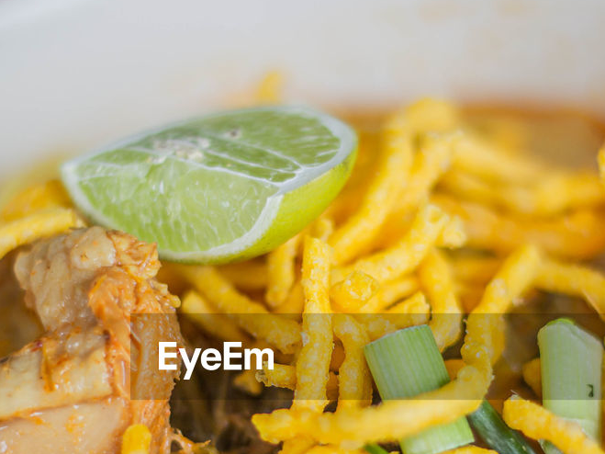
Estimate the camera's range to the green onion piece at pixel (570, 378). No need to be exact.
0.22 metres.

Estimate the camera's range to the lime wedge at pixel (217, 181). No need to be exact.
0.23 metres.

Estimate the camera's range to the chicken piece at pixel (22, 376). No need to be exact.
0.21 metres.

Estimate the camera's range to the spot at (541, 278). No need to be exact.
0.24 metres.

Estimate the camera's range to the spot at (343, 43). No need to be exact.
0.29 metres.

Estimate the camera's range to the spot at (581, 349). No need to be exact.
0.22 metres.

